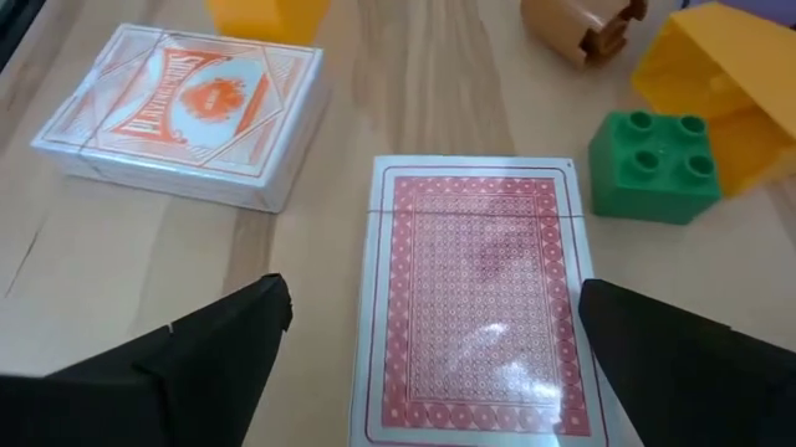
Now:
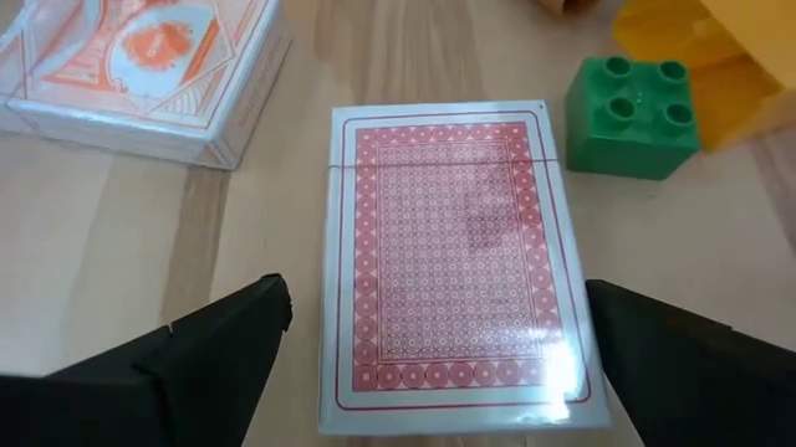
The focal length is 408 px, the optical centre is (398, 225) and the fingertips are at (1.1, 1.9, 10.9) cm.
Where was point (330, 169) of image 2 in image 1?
[369, 213]
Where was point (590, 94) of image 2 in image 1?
[615, 147]
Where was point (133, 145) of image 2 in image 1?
[190, 190]
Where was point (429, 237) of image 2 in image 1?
[459, 283]
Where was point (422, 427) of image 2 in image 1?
out of view
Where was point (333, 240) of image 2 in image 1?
[369, 280]
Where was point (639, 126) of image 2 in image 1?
[663, 176]
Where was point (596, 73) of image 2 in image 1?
[621, 127]
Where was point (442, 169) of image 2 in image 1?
[473, 219]
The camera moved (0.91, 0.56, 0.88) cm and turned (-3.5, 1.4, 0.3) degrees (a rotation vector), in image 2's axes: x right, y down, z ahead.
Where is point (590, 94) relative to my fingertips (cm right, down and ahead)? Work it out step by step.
Match in image 1: (615, 147)
Lens distortion: small
Without the rotation = (615, 147) rotated by (3.5, -1.4, -0.3) degrees = (605, 121)
Disparity in y = 121 − 94 = 27 px
Pixels from centre = 121 − 225 = -104 px
Depth = (focal length × move down − pixels from centre × move ahead) ÷ disparity = (408 × 0.56 − (-104) × 0.88) ÷ 27 = (228.48 − (-91.52)) ÷ 27 = 320 ÷ 27 = 11.9 cm
Right of the camera = (x − centre x) × depth ÷ focal length = (590 − 398) × 11.9 ÷ 408 = 5.6 cm
Down from the camera = (y − centre y) × depth ÷ focal length = (94 − 225) × 11.9 ÷ 408 = -3.8 cm
From the fingertips = (right, down, depth) − fingertips = (5.6, -3.8, 11.9) − (1.1, 1.9, 10.9) = (4.5, -5.7, 1.0) cm
Between the fingers? no
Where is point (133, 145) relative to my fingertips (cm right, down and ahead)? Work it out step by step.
Match in image 1: (190, 190)
Lens distortion: small
Without the rotation = (190, 190) rotated by (3.5, -1.4, -0.3) degrees = (175, 165)
Disparity in x = 175 − 133 = 42 px
Pixels from centre = 175 − 398 = -223 px
Depth = (focal length × move right − pixels from centre × move ahead) ÷ disparity = (408 × 0.91 − (-223) × 0.88) ÷ 42 = (371.28 − (-196.24)) ÷ 42 = 567.52 ÷ 42 = 13.5 cm
Right of the camera = (x − centre x) × depth ÷ focal length = (133 − 398) × 13.5 ÷ 408 = -8.8 cm
Down from the camera = (y − centre y) × depth ÷ focal length = (145 − 225) × 13.5 ÷ 408 = -2.6 cm
From the fingertips = (right, down, depth) − fingertips = (-8.8, -2.6, 13.5) − (1.1, 1.9, 10.9) = (-9.9, -4.5, 2.6) cm
Between the fingers? no
